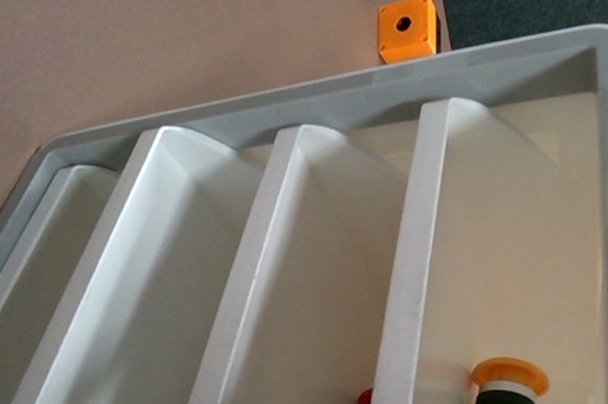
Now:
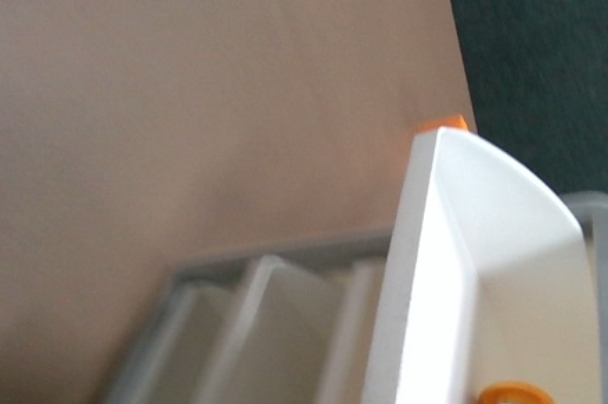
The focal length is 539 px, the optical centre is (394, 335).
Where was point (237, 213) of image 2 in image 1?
[140, 83]
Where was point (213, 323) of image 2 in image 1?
[102, 218]
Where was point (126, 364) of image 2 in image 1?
out of view
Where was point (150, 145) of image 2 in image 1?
out of view
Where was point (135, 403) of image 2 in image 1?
out of view
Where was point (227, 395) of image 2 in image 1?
[105, 308]
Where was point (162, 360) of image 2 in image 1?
[29, 265]
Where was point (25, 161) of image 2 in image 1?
out of view
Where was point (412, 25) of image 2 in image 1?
out of view
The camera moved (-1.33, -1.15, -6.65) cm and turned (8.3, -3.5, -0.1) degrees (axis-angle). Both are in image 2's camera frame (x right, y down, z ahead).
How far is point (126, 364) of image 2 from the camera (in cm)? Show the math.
Match in image 1: out of view, so can't triangulate
Estimated depth: about 32.8 cm
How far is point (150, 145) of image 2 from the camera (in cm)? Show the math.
Match in image 1: out of view, so can't triangulate
Estimated depth: about 36.3 cm
